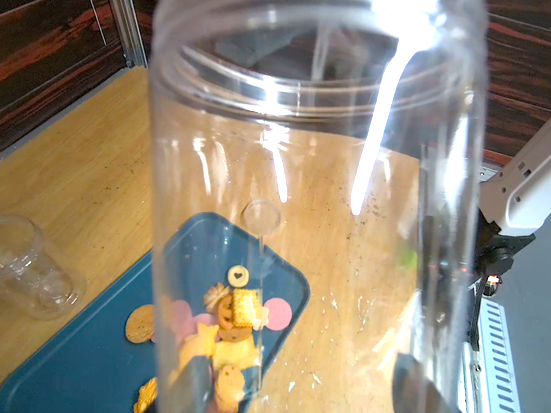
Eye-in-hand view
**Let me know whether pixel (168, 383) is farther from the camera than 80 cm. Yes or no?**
No.

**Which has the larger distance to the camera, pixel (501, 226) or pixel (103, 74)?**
pixel (103, 74)

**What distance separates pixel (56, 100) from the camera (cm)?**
60.3

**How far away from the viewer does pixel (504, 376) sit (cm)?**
35.7

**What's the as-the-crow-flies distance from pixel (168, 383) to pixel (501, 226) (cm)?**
41.5

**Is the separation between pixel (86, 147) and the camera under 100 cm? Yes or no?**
Yes.

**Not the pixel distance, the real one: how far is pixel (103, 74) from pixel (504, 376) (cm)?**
90.9

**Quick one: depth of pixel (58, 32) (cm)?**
56.8

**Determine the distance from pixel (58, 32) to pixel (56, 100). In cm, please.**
11.5

